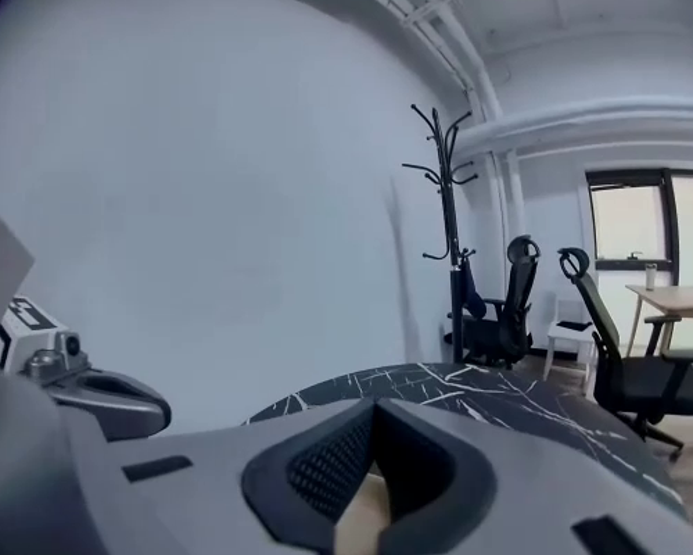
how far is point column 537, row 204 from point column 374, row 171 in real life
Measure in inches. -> 62.8 in
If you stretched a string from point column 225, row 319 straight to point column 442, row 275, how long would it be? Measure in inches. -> 54.4 in
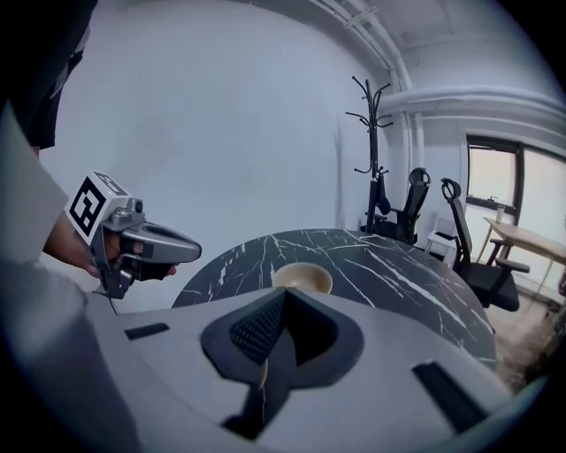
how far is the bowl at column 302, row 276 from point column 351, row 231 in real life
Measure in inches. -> 17.4 in
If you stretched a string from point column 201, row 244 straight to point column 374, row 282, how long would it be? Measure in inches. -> 31.2 in
